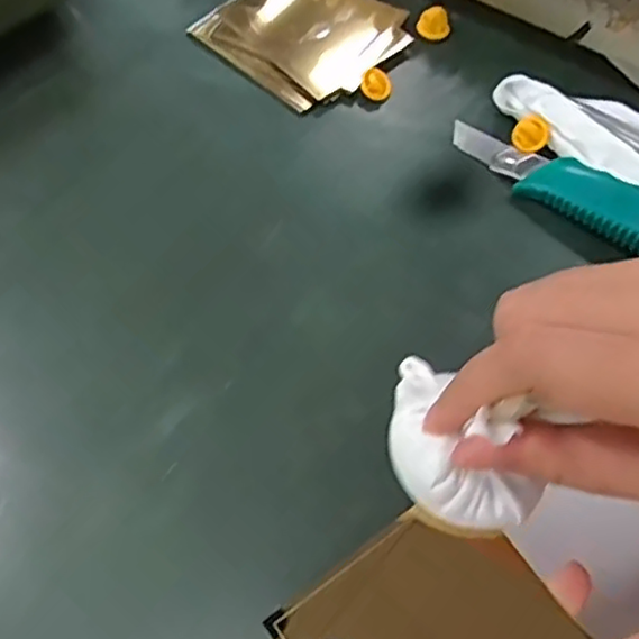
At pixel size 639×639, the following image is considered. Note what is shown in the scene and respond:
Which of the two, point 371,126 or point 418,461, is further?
point 371,126

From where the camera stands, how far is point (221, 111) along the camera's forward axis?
1.396ft

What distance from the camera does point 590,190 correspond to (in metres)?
0.386

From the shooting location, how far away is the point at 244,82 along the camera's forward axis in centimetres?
43.2

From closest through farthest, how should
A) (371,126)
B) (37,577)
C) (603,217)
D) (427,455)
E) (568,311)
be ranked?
(568,311) < (427,455) < (37,577) < (603,217) < (371,126)

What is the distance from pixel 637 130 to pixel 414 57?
0.141 meters

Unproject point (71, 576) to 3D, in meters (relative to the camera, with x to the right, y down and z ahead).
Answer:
(-0.114, 0.118, 0.330)

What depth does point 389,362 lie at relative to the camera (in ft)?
1.165

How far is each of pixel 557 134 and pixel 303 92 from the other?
147 millimetres

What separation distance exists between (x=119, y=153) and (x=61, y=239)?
6.1 centimetres

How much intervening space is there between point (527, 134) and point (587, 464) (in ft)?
0.821

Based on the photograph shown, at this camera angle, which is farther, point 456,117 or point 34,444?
point 456,117

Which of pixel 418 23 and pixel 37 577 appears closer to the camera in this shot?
pixel 37 577

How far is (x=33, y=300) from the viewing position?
14.51 inches

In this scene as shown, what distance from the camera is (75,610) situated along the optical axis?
325 mm

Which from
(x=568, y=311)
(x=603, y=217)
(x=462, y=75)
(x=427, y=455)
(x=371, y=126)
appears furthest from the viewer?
(x=462, y=75)

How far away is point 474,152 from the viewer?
416mm

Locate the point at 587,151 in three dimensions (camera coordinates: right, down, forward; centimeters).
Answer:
(14.9, -9.4, 40.3)

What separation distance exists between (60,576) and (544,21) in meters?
0.403

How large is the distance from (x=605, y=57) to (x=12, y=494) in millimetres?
406

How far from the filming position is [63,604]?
12.80 inches

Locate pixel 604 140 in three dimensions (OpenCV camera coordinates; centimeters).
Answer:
(16.1, -10.1, 40.9)

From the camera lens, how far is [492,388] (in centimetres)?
20.7
